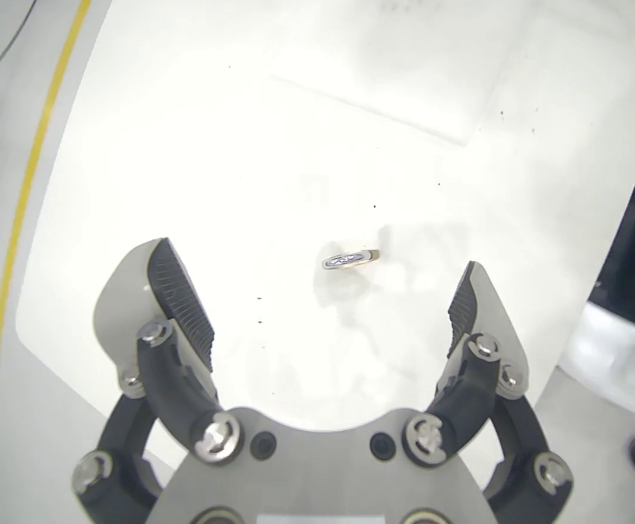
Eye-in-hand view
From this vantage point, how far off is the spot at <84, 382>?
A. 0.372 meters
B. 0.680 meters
A
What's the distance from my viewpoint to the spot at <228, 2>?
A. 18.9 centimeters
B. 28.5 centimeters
B
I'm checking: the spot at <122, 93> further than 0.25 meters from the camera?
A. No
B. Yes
B
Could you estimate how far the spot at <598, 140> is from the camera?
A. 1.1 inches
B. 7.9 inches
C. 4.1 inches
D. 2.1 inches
B
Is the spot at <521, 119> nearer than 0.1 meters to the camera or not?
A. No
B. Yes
A
